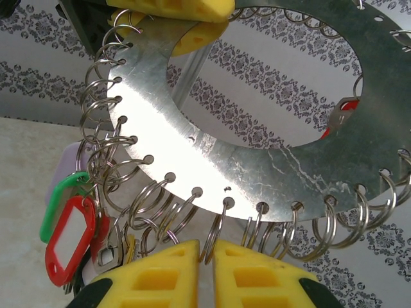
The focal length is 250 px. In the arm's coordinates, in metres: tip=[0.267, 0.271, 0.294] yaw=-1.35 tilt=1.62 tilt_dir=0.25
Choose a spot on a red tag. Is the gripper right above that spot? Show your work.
Red tag: pixel (67, 246)
Going straight down, the gripper lands at: (207, 252)
Error right in the picture: about -0.050 m
Error up in the picture: about 0.016 m
Picture right, in the arm's axes = (cos(yaw), sin(yaw)) = (cos(-1.35), sin(-1.35)) = (0.219, -0.976)
Picture up, in the arm's axes = (-sin(yaw), cos(yaw)) = (0.976, 0.219)
Move = error right * picture right + error up * picture up = -0.050 * (0.219, -0.976) + 0.016 * (0.976, 0.219) = (0.005, 0.052) m
Goal = tip + move = (0.267, 0.271) + (0.005, 0.052) = (0.272, 0.323) m
Length of the move = sqrt(0.005^2 + 0.052^2) = 0.052 m
Lined up (within 0.02 m)? 0.052 >= 0.02, so no
